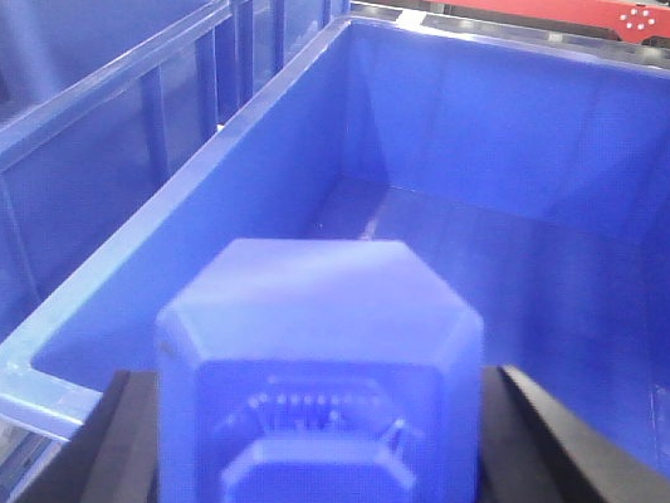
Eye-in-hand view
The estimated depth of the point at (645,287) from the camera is 54.6 cm.
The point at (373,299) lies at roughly 8.5 cm from the camera.
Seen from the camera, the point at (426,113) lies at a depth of 59.0 cm.
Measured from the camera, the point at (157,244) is 32.8 cm away.
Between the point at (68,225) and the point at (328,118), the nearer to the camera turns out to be the point at (68,225).
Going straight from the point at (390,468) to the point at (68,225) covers 44.4 cm.
